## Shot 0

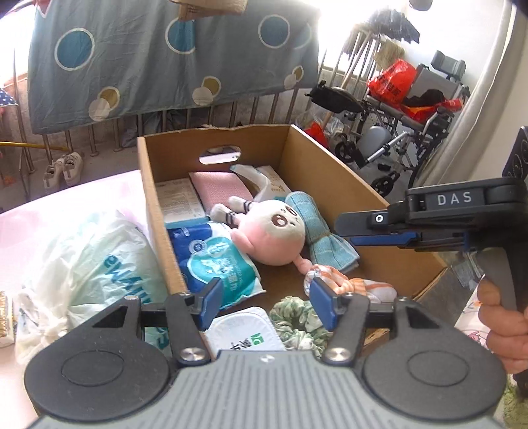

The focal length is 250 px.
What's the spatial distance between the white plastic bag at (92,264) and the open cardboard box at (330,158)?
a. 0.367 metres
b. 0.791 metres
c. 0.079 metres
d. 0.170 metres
a. 0.367 metres
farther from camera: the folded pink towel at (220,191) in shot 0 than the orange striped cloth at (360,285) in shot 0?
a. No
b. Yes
b. Yes
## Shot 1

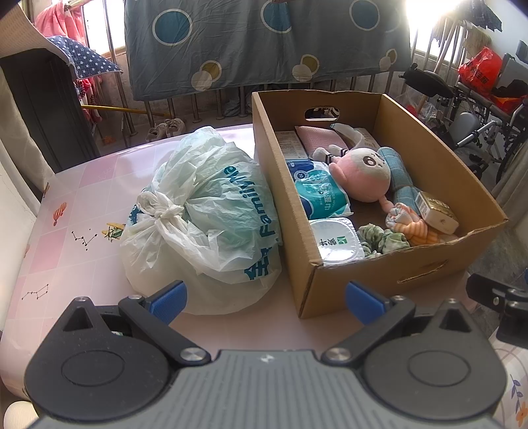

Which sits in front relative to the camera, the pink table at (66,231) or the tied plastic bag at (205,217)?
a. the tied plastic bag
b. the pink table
a. the tied plastic bag
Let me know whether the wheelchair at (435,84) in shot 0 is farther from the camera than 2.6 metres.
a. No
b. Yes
a. No
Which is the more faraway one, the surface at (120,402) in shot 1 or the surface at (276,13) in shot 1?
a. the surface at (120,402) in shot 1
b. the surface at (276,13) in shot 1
b. the surface at (276,13) in shot 1
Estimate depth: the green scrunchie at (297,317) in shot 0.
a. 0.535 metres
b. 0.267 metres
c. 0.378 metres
b. 0.267 metres
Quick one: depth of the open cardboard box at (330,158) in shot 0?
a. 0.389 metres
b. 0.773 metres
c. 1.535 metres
a. 0.389 metres
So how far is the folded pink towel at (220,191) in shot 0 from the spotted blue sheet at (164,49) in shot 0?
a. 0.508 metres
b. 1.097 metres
b. 1.097 metres
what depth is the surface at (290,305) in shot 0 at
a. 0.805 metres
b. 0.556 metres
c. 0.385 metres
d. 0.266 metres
d. 0.266 metres
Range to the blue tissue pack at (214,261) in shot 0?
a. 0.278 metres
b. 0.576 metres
a. 0.278 metres
